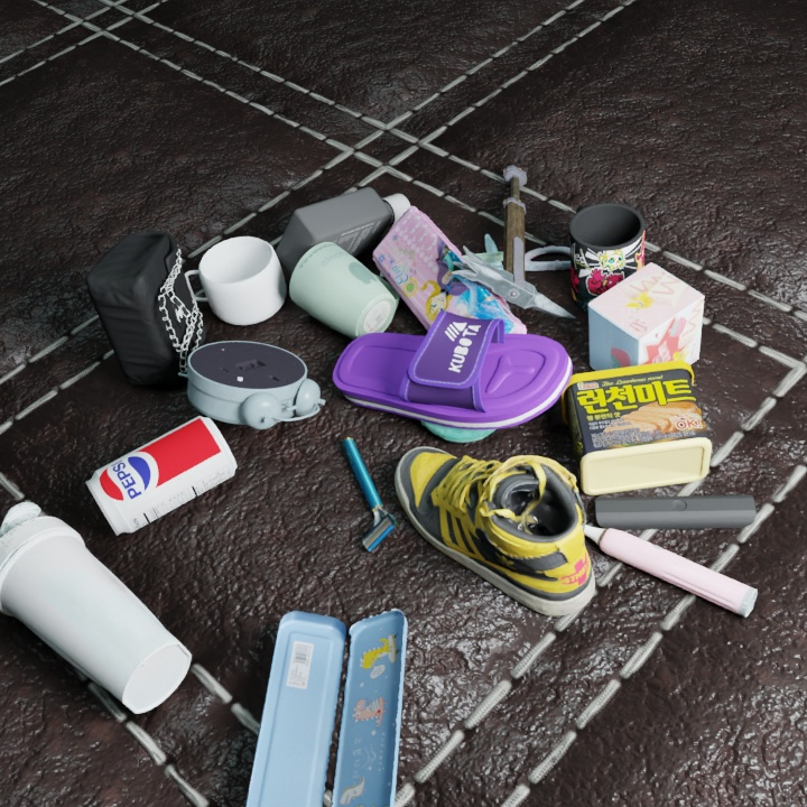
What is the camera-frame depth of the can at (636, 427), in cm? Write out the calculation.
Opposite edges: (570, 435), (703, 416)
Real size across the line of sight ~ 13.1 cm
Size in the image = sqrt((703 - 570)**2 + (435 - 416)**2) = 134 px
Focal length ~ 1030 px
Depth = focal length * real size / size in the image = 1030 * 13.1 / 134 = 100.7 cm
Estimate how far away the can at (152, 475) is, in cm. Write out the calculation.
Opposite edges: (100, 509), (225, 441)
Real size across the line of sight ~ 14.2 cm
Size in the image = sqrt((225 - 100)**2 + (509 - 441)**2) = 142 px
Depth = focal length * real size / size in the image = 1030 * 14.2 / 142 = 103.0 cm
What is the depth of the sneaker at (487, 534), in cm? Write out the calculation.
Opposite edges: (398, 462), (596, 593)
Real size across the line of sight ~ 21.6 cm
Size in the image = sqrt((596 - 398)**2 + (593 - 462)**2) = 237 px
Depth = focal length * real size / size in the image = 1030 * 21.6 / 237 = 93.9 cm
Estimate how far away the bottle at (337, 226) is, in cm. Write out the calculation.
Opposite edges: (278, 241), (410, 206)
Real size across the line of sight ~ 16.4 cm
Size in the image = sqrt((410 - 278)**2 + (241 - 206)**2) = 137 px
Depth = focal length * real size / size in the image = 1030 * 16.4 / 137 = 123.3 cm
